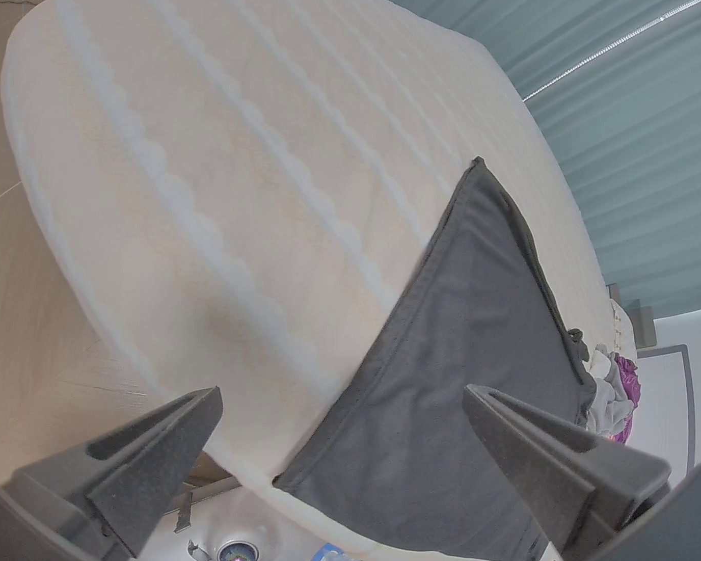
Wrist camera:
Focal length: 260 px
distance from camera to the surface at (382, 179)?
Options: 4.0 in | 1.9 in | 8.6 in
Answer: 8.6 in
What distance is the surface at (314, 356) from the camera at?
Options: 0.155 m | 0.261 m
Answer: 0.155 m
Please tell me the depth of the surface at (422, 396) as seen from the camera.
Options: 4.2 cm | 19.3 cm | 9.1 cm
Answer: 19.3 cm
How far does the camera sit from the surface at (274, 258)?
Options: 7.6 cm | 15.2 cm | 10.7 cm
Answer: 15.2 cm
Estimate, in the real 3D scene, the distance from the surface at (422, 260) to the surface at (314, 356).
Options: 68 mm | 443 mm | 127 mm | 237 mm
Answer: 127 mm
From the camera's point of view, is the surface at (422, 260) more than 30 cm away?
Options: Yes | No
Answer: No
